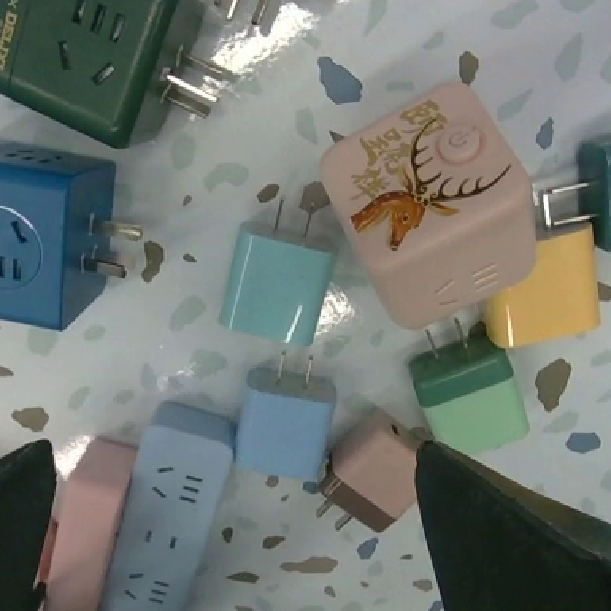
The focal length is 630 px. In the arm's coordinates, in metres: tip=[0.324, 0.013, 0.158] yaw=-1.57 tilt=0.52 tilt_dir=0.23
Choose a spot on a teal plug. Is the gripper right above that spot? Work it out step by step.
Teal plug: pixel (281, 270)
Going straight down, the gripper lands at: (273, 319)
Error right in the picture ≈ 0.003 m
Error up in the picture ≈ 0.021 m
Picture right, in the arm's axes = (cos(yaw), sin(yaw)) = (cos(-1.57), sin(-1.57)) = (0.001, -1.000)
Picture up, in the arm's axes = (-sin(yaw), cos(yaw)) = (1.000, 0.001)
Move = error right × picture right + error up × picture up = 0.003 × (0.001, -1.000) + 0.021 × (1.000, 0.001) = (0.021, -0.003) m
Target = tip + move = (0.324, 0.013) + (0.021, -0.003) = (0.345, 0.010) m
Length of the move = √(0.021² + (-0.003)²) = 0.021 m
Lined up (within 0.02 m)? 0.021 ≥ 0.02, so no
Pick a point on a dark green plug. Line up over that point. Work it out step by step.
Dark green plug: pixel (94, 59)
Going straight down, the gripper lands at: (273, 319)
Error right in the picture ≈ -0.057 m
Error up in the picture ≈ 0.095 m
Picture right, in the arm's axes = (cos(yaw), sin(yaw)) = (cos(-1.57), sin(-1.57)) = (0.001, -1.000)
Picture up, in the arm's axes = (-sin(yaw), cos(yaw)) = (1.000, 0.001)
Move = error right × picture right + error up × picture up = -0.057 × (0.001, -1.000) + 0.095 × (1.000, 0.001) = (0.095, 0.057) m
Target = tip + move = (0.324, 0.013) + (0.095, 0.057) = (0.419, 0.070) m
Length of the move = √(0.095² + 0.057²) = 0.111 m
Lined up before the move (within 0.02 m)? 0.111 ≥ 0.02, so no
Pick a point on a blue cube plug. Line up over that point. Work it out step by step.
Blue cube plug: pixel (288, 408)
Going straight down, the gripper lands at: (273, 319)
Error right in the picture ≈ 0.007 m
Error up in the picture ≈ -0.042 m
Picture right, in the arm's axes = (cos(yaw), sin(yaw)) = (cos(-1.57), sin(-1.57)) = (0.001, -1.000)
Picture up, in the arm's axes = (-sin(yaw), cos(yaw)) = (1.000, 0.001)
Move = error right × picture right + error up × picture up = 0.007 × (0.001, -1.000) + (-0.042) × (1.000, 0.001) = (-0.042, -0.007) m
Target = tip + move = (0.324, 0.013) + (-0.042, -0.007) = (0.282, 0.006) m
Length of the move = √((-0.042)² + (-0.007)²) = 0.043 m
Lined up before the move (within 0.02 m)? 0.043 ≥ 0.02, so no
